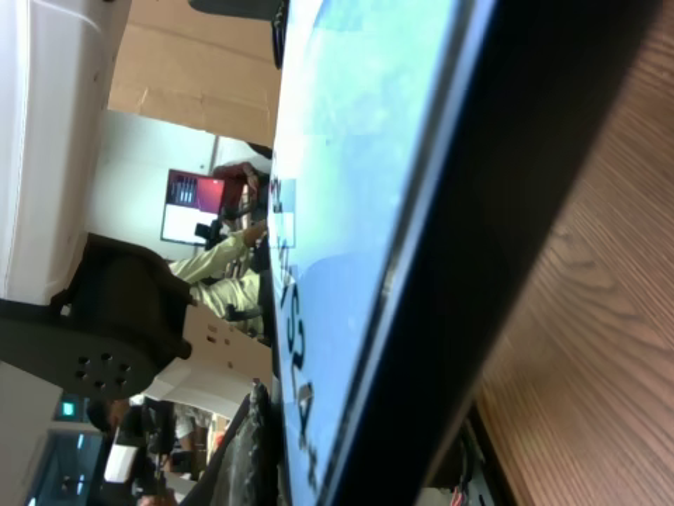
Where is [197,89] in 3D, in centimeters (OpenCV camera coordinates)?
(-24.7, -28.9, 78.3)

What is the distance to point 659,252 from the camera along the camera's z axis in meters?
0.35

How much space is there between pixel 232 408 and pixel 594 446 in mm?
284

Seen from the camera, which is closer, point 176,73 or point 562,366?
point 562,366

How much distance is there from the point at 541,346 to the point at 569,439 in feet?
0.27

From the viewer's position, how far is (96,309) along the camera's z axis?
266 millimetres

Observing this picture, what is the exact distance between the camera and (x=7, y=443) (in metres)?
4.08

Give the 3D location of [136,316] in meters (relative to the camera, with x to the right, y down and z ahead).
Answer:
(-0.127, 0.040, 0.279)

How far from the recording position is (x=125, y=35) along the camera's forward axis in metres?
0.72

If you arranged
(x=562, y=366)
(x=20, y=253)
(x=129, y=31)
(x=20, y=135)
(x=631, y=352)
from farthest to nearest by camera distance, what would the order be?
(x=129, y=31) → (x=562, y=366) → (x=631, y=352) → (x=20, y=253) → (x=20, y=135)

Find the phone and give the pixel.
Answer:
[374,184]

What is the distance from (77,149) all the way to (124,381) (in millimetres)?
153

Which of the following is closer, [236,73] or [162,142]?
[236,73]

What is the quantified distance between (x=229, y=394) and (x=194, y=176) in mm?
3328

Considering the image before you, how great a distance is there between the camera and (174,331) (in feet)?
0.99

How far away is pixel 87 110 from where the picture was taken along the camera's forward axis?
7.99 inches

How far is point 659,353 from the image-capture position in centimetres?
33.8

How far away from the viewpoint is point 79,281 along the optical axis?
0.28m
